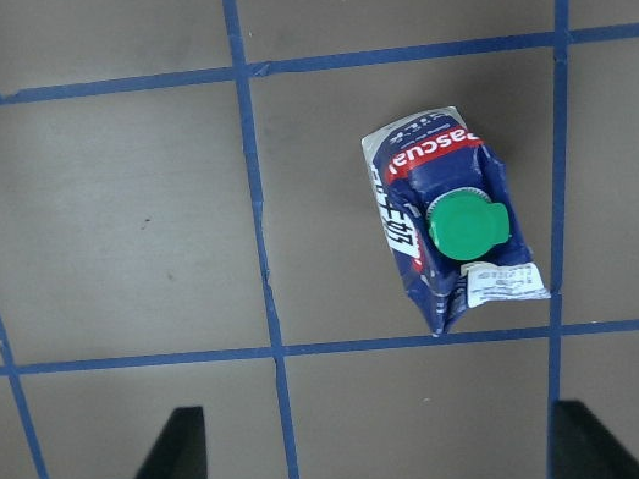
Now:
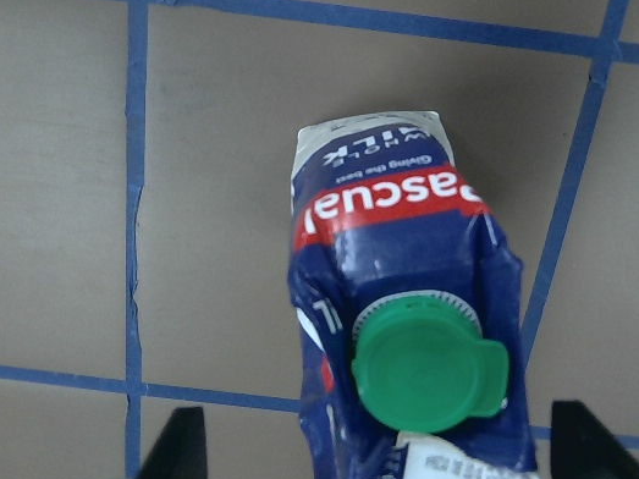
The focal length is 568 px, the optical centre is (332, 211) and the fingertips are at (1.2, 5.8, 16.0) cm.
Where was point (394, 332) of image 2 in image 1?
[447, 210]
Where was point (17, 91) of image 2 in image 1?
[170, 154]
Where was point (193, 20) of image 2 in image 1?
[279, 82]
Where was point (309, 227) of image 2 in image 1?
[393, 171]
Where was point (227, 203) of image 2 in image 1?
[322, 200]
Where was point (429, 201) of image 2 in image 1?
[452, 144]
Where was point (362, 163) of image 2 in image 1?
[412, 136]
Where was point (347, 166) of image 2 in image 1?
[405, 140]
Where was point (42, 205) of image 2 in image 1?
[196, 229]
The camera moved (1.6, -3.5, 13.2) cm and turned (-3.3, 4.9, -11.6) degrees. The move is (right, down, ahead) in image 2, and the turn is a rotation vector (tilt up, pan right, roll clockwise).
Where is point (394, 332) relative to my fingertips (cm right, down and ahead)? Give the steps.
Match in image 1: (447, 210)
Lens distortion: small
With the camera's turn undone = (447, 210) rotated by (3.3, -4.9, 11.6) degrees = (399, 196)
Shift in y = 196 - 332 = -136 px
Pixels from centre = 196 - 211 = -15 px
Depth = (focal length * move down - pixels from centre * move ahead) / shift = (568 * (-3.5) - (-15) * 13.2) / (-136) = (-1988 - (-198)) / (-136) = -1790 / (-136) = 13.2 cm
Right of the camera = (x - centre x) * depth / focal length = (394 - 332) * 13.2 / 568 = 1.4 cm
Down from the camera = (y - centre y) * depth / focal length = (332 - 211) * 13.2 / 568 = 2.8 cm
Offset = (right, down, depth) - fingertips = (1.4, 2.8, 13.2) - (1.2, 5.8, 16.0) = (0.2, -3.0, -2.8) cm
Would closing now pinch that exact spot? no
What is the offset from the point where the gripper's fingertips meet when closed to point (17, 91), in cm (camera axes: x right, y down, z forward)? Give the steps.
Match in image 1: (170, 154)
Lens distortion: small
With the camera's turn undone = (170, 154) rotated by (3.3, -4.9, 11.6) degrees = (133, 81)
Shift in x = 133 - 17 = 116 px
Pixels from centre = 133 - 332 = -199 px
Depth = (focal length * move right - pixels from centre * move ahead) / shift = (568 * 1.6 - (-199) * 13.2) / 116 = (908.8 - (-2626.8)) / 116 = 3535.6 / 116 = 30.5 cm
Right of the camera = (x - centre x) * depth / focal length = (17 - 332) * 30.5 / 568 = -16.9 cm
Down from the camera = (y - centre y) * depth / focal length = (91 - 211) * 30.5 / 568 = -6.4 cm
Offset = (right, down, depth) - fingertips = (-16.9, -6.4, 30.5) - (1.2, 5.8, 16.0) = (-18.1, -12.2, 14.5) cm
Would closing now pinch that exact spot? no
